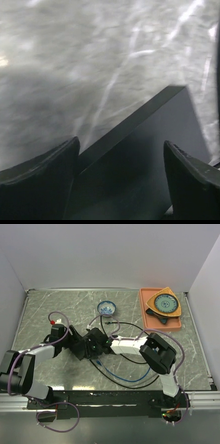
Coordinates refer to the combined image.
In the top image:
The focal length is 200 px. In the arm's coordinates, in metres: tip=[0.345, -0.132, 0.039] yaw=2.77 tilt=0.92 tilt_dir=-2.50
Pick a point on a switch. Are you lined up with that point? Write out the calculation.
Switch: at (139, 164)
Spot straight below the gripper: (118, 143)
Error right in the image ≈ 0.020 m
Error up in the image ≈ -0.021 m
Image right, in the arm's axes = (cos(yaw), sin(yaw)) = (cos(2.77), sin(2.77)) = (-0.932, 0.363)
Image up, in the arm's axes = (-sin(yaw), cos(yaw)) = (-0.363, -0.932)
Move = error right × image right + error up × image up = 0.020 × (-0.932, 0.363) + (-0.021) × (-0.363, -0.932) = (-0.011, 0.027) m
Target = tip + move = (0.345, -0.132) + (-0.011, 0.027) = (0.334, -0.105) m
Length of the move = √((-0.011)² + 0.027²) = 0.029 m
Lined up (within 0.02 m)? 0.029 ≥ 0.02, so no
